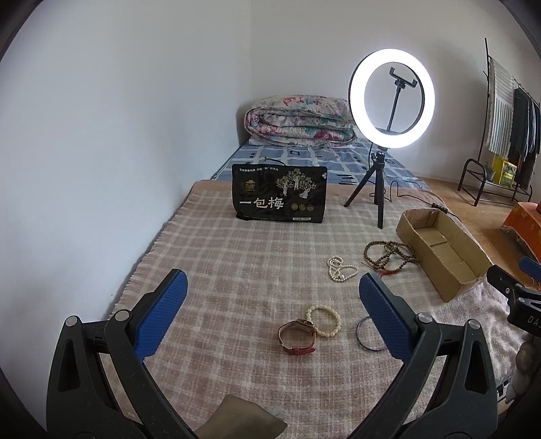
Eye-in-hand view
How far is the black snack bag at (279, 199) from where the picture was taken?
20.7 inches
Need depth of the pink plaid blanket at (237, 270) from the camera.
15.8 inches
Need depth of the red-strap watch at (298, 339) from the camera.
11.0 inches
Which sits further from the lens, point (370, 91) or the folded quilt at (298, 120)?
point (370, 91)
Point (355, 155) is how far from the camera?
44.5 inches
